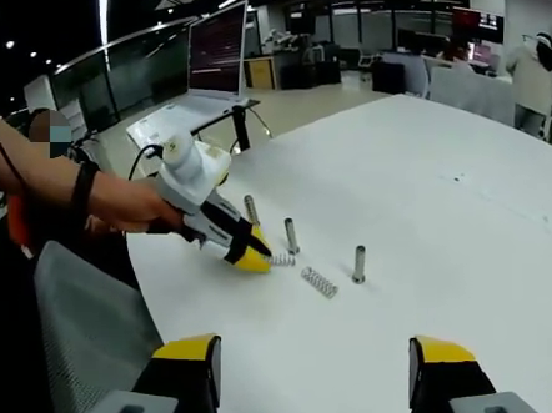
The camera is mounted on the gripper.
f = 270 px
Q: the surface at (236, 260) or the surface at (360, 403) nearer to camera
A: Between the surface at (236, 260) and the surface at (360, 403), the one closer to the camera is the surface at (360, 403).
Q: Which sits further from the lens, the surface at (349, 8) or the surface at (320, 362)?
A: Between the surface at (320, 362) and the surface at (349, 8), the one lying at greater depth is the surface at (349, 8).
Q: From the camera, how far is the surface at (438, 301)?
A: The distance from the camera to the surface at (438, 301) is 261 millimetres.
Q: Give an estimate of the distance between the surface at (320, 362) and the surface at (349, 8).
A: Measured in 3D, the distance from the surface at (320, 362) to the surface at (349, 8) is 6084 millimetres.
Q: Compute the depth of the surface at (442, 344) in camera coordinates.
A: The surface at (442, 344) sits 76 millimetres from the camera.
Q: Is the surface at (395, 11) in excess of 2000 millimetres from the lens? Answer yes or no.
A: Yes
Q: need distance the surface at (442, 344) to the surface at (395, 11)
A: Going straight from the surface at (442, 344) to the surface at (395, 11) covers 5875 millimetres.
